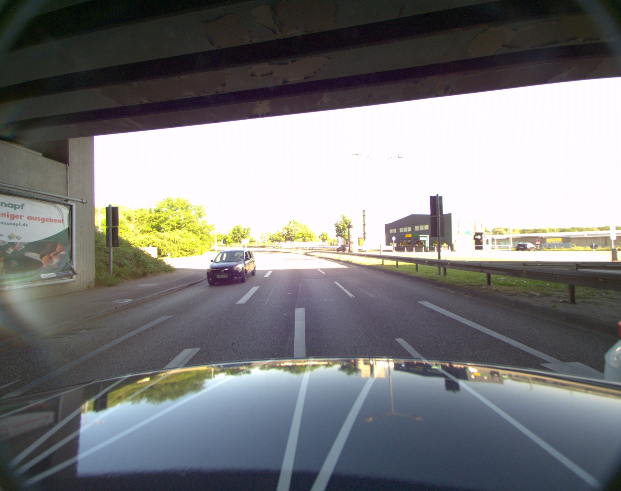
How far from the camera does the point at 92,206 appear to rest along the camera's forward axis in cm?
846

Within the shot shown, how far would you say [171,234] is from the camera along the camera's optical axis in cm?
4330

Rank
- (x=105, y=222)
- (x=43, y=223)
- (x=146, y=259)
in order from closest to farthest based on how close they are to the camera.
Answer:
(x=43, y=223) < (x=105, y=222) < (x=146, y=259)

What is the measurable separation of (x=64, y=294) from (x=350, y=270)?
1332cm

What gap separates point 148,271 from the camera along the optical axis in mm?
11437

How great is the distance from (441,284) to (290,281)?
21.2ft

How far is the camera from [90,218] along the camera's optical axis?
831cm

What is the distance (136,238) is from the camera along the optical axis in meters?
39.8

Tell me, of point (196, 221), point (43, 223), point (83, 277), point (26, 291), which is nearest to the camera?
point (26, 291)

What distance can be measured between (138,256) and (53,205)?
7.04 meters

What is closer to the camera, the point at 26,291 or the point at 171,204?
the point at 26,291

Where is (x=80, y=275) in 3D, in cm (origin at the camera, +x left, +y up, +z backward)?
(843, -100, -795)

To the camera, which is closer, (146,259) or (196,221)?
(146,259)

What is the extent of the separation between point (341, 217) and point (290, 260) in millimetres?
29961

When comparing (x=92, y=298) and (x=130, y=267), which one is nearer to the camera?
(x=92, y=298)

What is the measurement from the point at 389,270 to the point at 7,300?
47.2 ft

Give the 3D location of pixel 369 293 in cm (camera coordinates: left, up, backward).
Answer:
(-197, -157, -749)

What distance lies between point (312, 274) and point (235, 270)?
494 centimetres

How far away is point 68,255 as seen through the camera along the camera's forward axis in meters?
7.39

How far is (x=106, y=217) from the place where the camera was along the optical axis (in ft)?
31.4

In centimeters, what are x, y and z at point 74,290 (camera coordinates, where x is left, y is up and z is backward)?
(841, -152, -773)

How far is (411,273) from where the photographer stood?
10500mm

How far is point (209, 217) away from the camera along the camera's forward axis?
6183cm
